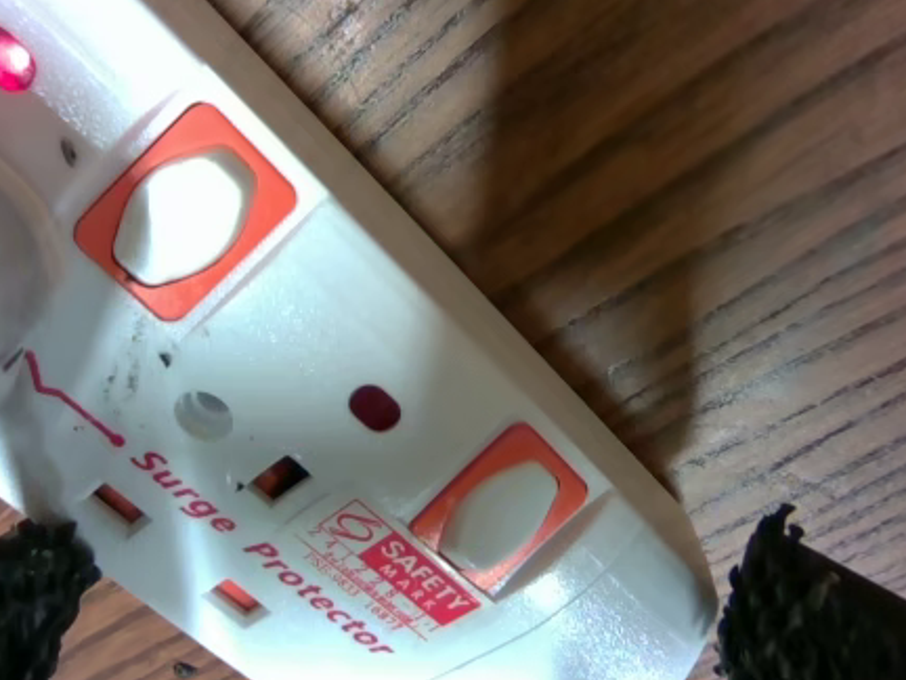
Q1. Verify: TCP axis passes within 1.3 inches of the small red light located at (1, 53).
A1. Nope

